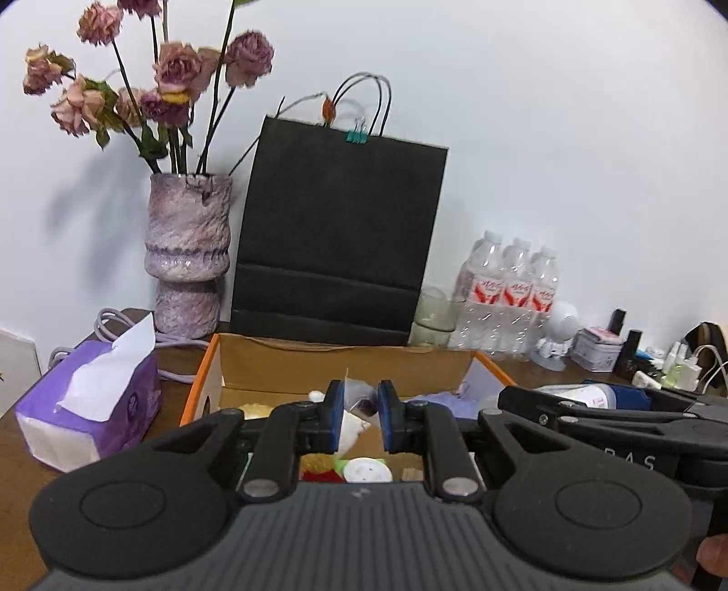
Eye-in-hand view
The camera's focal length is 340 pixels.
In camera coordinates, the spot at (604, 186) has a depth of 554 millimetres.
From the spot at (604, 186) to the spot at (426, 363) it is 563 millimetres.
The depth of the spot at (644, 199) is 570 millimetres.
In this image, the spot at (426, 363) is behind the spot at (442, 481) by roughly 353 millimetres.
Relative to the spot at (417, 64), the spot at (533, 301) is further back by 106 millimetres.
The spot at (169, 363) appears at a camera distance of 389 millimetres.
